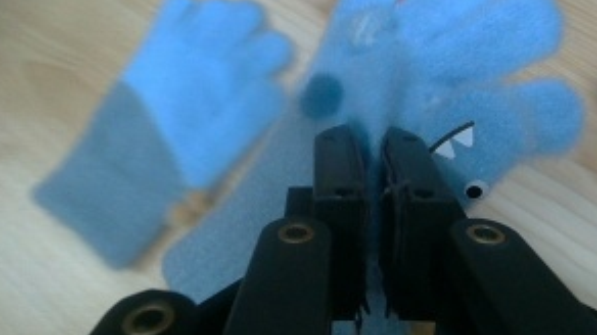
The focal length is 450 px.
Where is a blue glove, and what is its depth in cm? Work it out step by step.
Location: (193, 103)
Opposite edges: (76, 229), (261, 11)
Size in pixels = √((261 - 76)² + (229 - 11)²) = 286 px
Real size ≈ 13.2 cm
Distance from the camera = focal length × real size / size in pixels = 450 × 13.2 / 286 = 20.8 cm
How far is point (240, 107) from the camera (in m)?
0.205
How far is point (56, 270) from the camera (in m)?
0.192
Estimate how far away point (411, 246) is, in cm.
7.7
